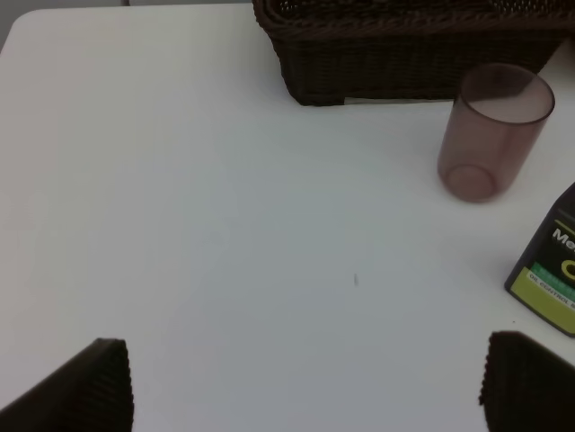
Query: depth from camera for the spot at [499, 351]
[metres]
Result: Looks like 0.107 metres.
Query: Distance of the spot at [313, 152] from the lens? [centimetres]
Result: 52.2 centimetres.
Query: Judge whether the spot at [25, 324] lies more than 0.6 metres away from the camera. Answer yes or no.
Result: No.
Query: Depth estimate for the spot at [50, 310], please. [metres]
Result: I'd estimate 0.412 metres.
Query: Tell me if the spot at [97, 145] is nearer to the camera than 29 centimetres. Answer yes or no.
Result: No.
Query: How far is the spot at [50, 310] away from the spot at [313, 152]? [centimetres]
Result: Looks like 26.4 centimetres.
